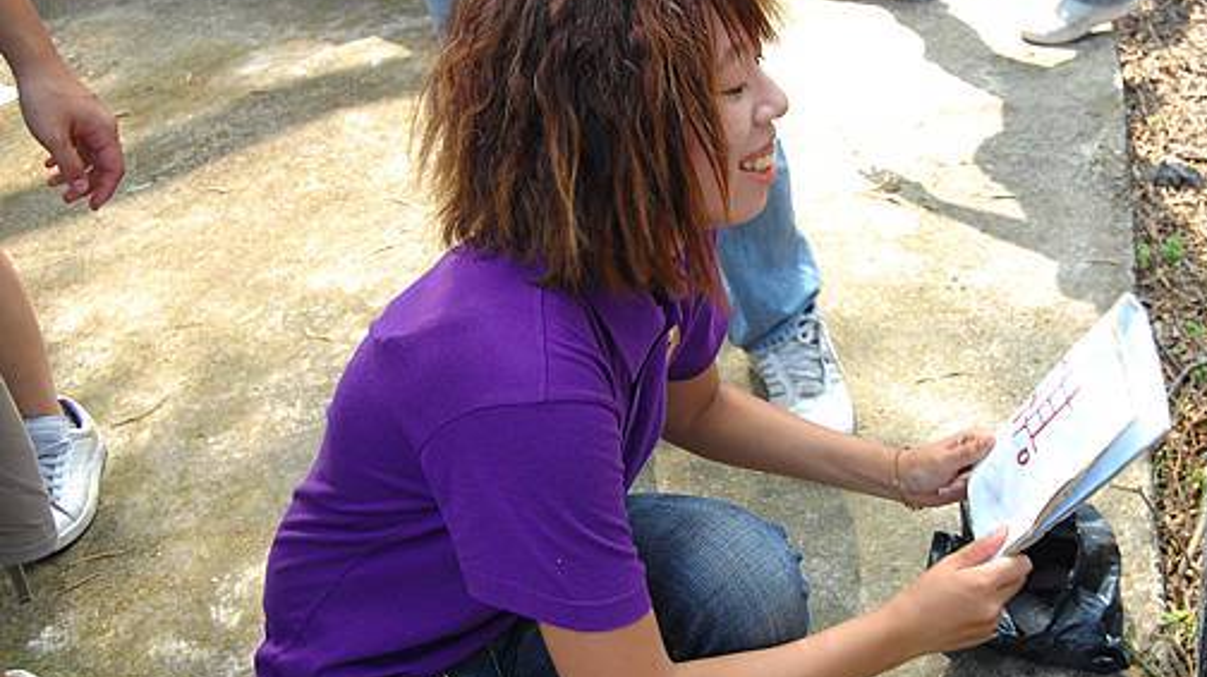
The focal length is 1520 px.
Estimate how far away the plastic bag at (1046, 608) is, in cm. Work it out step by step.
Opposite edges: (926, 562), (1121, 562)
True size ~ 27.3 cm
Size in pixels = 1121 - 926 = 195 px
Distance from the camera = focal length * true size / size in pixels = 1520 * 27.3 / 195 = 212.8 cm
